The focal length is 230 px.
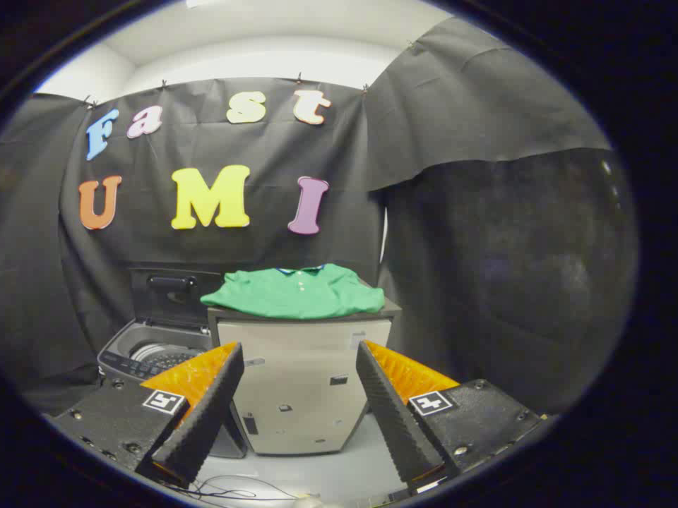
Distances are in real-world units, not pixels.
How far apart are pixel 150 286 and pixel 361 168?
1.09 m

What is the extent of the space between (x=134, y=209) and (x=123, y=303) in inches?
23.52

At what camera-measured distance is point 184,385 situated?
0.07m

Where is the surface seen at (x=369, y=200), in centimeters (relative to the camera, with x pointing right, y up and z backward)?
(15.2, 29.0, -105.8)

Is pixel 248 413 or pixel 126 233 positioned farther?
pixel 126 233

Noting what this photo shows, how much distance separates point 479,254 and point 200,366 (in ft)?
2.10

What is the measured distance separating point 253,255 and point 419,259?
71.7 cm

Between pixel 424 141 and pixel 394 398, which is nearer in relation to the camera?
pixel 394 398

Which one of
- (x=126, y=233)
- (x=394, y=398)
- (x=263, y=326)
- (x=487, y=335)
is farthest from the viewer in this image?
(x=126, y=233)

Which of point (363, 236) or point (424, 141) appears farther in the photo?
point (363, 236)

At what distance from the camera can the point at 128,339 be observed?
1.512 ft

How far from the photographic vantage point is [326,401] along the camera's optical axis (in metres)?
0.43

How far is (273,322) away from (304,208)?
0.78 metres

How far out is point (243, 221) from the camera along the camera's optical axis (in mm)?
957

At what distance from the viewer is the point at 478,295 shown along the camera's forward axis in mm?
537

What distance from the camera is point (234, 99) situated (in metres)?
0.81

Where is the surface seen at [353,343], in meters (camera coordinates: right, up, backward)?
(0.032, -0.192, -0.400)

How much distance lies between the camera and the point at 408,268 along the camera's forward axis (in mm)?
860

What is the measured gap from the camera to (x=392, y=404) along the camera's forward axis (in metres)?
0.07

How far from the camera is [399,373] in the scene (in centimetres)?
10.1

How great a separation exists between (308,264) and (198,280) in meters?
0.55

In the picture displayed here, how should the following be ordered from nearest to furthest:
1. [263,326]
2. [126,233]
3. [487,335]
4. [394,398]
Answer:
[394,398] < [263,326] < [487,335] < [126,233]

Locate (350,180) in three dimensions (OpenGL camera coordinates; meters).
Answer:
(0.065, 0.403, -1.050)
